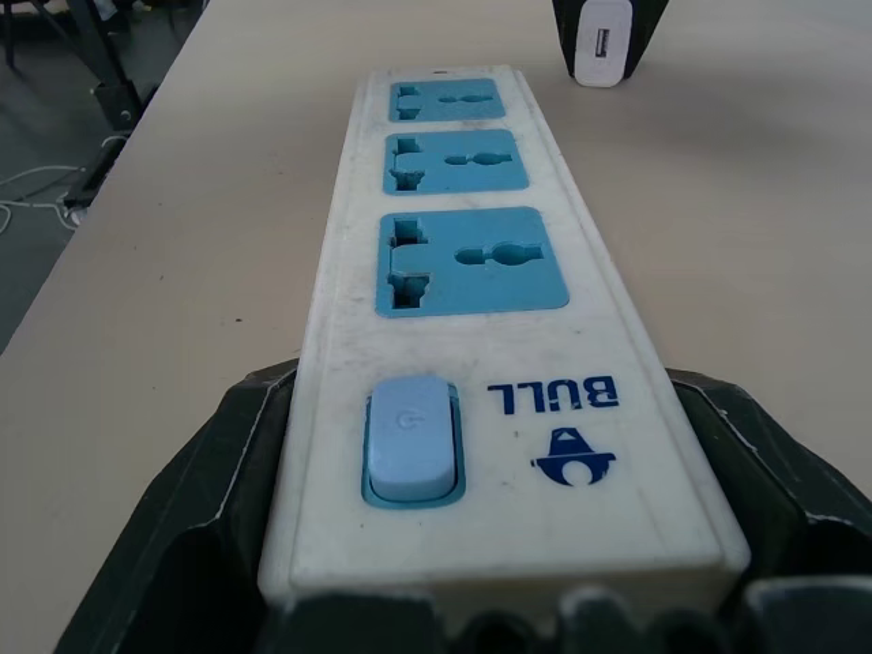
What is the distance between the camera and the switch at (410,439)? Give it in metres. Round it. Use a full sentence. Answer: The estimated depth of the switch at (410,439) from the camera is 0.07 m.
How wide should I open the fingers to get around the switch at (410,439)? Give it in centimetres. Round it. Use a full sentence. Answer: The width of the switch at (410,439) is 1 cm.
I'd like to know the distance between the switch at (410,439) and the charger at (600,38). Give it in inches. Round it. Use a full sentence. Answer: The 3D distance between the switch at (410,439) and the charger at (600,38) comes to 9 in.
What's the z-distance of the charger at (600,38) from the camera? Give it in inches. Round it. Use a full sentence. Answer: The z-distance from the camera to the charger at (600,38) is 9 in.
